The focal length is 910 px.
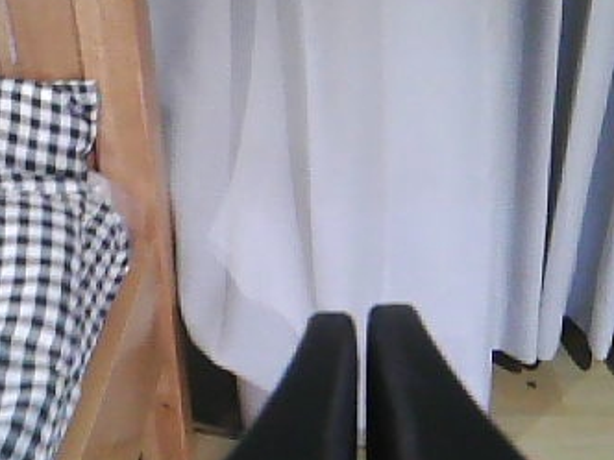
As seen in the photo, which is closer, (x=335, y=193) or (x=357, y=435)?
(x=357, y=435)

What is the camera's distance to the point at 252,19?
1.03 meters

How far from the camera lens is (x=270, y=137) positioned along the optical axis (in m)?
1.07

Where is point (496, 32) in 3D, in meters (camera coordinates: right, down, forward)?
(0.212, -0.220, 0.999)

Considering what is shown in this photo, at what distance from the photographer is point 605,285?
133.4 cm

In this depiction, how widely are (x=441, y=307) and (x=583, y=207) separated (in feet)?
0.86

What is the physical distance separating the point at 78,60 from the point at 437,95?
0.40 meters

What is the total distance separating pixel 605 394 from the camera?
1402mm

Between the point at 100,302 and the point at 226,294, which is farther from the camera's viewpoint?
the point at 226,294

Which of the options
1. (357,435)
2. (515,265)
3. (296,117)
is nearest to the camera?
(357,435)

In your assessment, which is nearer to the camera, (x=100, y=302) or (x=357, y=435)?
(x=357, y=435)

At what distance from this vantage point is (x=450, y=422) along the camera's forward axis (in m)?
0.09

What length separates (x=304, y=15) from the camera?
95.0 centimetres

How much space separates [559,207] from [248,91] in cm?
47.0

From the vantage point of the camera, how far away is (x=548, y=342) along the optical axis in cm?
138.3

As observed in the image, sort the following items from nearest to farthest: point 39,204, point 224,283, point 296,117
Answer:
1. point 39,204
2. point 296,117
3. point 224,283

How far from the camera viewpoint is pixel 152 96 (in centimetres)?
99.3

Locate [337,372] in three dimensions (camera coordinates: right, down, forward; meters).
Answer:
(0.003, 0.016, 0.104)

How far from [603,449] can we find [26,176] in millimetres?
878

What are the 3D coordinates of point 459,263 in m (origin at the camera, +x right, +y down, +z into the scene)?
(0.189, 0.042, 1.132)

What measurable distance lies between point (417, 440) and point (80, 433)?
775 mm

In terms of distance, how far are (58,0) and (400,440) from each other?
90.0cm

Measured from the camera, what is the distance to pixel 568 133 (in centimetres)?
117.3
